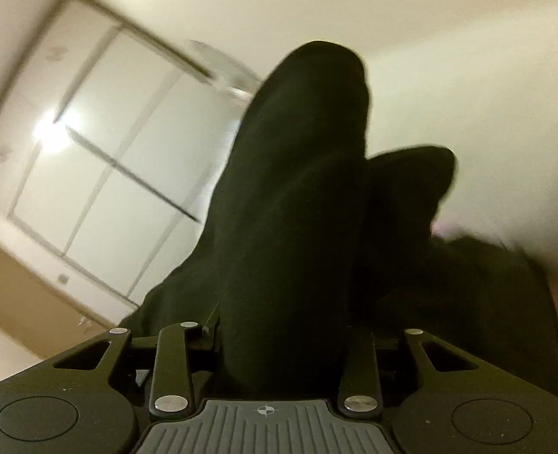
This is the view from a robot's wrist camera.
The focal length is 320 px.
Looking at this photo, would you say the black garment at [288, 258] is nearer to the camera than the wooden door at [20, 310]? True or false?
true
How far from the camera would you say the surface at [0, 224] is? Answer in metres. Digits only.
1.87
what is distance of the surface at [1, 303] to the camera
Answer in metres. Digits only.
1.98
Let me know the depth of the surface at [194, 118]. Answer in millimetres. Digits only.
1979
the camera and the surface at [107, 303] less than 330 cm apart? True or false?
true
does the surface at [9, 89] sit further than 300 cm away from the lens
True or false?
false
